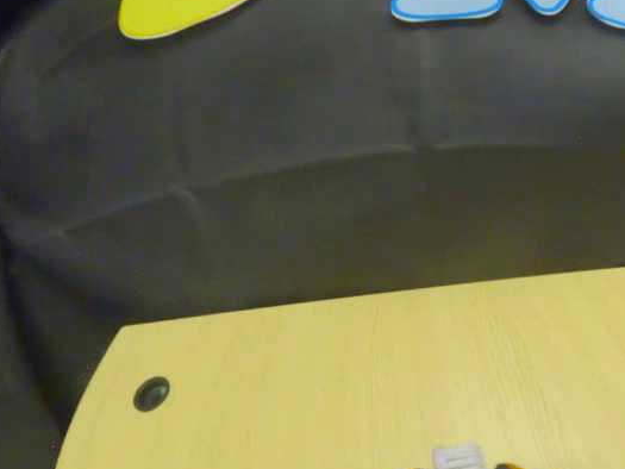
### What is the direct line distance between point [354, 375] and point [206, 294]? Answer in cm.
31.3 cm

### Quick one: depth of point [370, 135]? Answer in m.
0.447 m

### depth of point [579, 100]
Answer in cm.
36.0 cm

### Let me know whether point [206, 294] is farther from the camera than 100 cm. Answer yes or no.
No

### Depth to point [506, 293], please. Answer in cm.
42.0 cm

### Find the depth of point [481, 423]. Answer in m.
0.259 m

